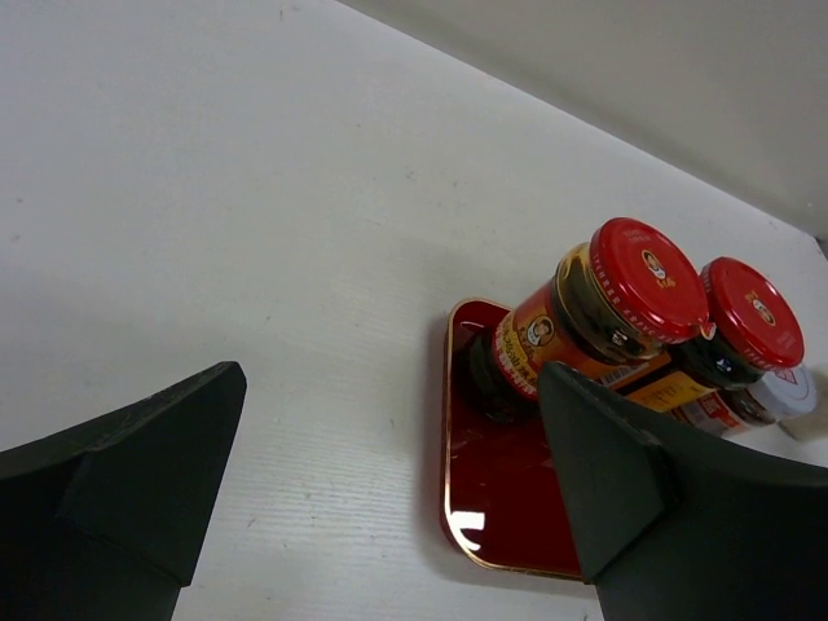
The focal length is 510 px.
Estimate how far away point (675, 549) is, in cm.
7.6
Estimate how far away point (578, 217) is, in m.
0.485
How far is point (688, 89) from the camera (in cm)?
57.9
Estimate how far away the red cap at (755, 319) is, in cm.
24.5
